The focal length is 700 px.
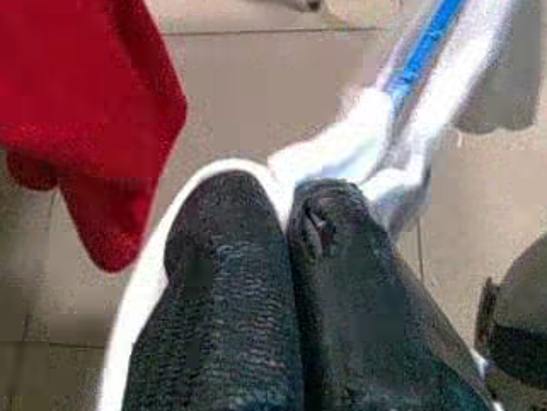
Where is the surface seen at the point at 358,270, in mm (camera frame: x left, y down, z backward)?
(-8, 7, -72)

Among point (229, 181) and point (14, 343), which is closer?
point (229, 181)

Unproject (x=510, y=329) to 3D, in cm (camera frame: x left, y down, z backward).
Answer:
(-19.0, 10.0, -58.6)

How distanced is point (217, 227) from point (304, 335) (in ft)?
0.051

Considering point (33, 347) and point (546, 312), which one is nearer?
point (546, 312)

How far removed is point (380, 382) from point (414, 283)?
0.017 meters

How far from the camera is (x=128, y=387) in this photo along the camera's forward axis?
65mm

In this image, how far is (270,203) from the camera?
0.086 metres

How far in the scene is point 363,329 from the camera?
0.066m

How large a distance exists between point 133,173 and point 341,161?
31.6 centimetres

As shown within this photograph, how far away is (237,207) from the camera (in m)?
0.082

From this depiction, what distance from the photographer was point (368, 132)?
0.118 m

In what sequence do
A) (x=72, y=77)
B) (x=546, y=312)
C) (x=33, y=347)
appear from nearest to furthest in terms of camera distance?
(x=72, y=77) < (x=546, y=312) < (x=33, y=347)

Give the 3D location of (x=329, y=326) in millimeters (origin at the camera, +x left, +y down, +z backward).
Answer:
(-5, 11, -67)

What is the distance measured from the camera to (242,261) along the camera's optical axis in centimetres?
7.1

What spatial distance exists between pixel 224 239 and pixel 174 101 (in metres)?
0.406

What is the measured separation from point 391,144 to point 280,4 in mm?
1091

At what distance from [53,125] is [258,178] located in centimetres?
26.5

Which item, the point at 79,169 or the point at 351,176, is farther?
the point at 79,169

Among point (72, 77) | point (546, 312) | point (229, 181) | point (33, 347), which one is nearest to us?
point (229, 181)

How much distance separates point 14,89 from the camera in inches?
11.95

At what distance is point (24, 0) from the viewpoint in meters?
0.302

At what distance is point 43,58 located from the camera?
31.9cm
